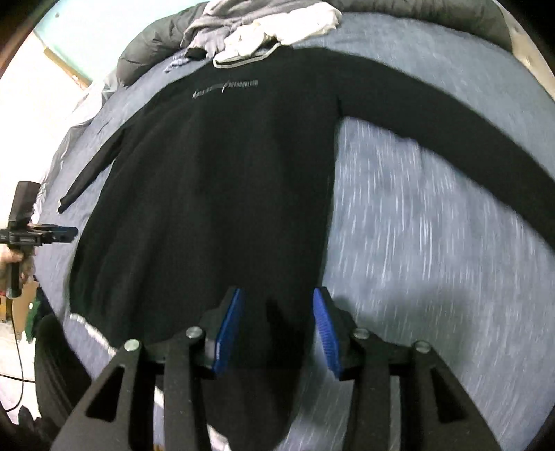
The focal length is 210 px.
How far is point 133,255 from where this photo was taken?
215 millimetres

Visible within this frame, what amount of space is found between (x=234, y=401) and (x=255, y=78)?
1.363 ft

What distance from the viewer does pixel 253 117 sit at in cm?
22.9

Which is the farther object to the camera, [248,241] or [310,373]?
[248,241]

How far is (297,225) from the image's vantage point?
169 millimetres

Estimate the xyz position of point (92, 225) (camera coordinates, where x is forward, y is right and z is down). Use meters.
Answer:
(0.271, -0.321, -0.025)

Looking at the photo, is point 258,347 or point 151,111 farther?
point 151,111

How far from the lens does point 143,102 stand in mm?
443

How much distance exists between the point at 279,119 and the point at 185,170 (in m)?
0.125

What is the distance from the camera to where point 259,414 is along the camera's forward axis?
12.0 cm

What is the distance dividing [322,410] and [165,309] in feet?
0.530

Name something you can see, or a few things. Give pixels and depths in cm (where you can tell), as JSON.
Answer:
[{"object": "black long-sleeved shirt", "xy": [225, 190], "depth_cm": 20.0}, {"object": "grey-blue bed sheet", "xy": [433, 243], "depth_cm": 13.4}, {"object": "dark padded quilt", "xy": [150, 48]}]

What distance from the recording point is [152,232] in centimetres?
21.5

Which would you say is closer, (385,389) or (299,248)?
(385,389)

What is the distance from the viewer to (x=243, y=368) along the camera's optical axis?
13.6cm

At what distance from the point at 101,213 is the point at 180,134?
19.3cm

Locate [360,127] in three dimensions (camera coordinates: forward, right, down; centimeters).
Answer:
(19.6, 9.1, -12.2)

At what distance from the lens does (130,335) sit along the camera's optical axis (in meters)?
0.176
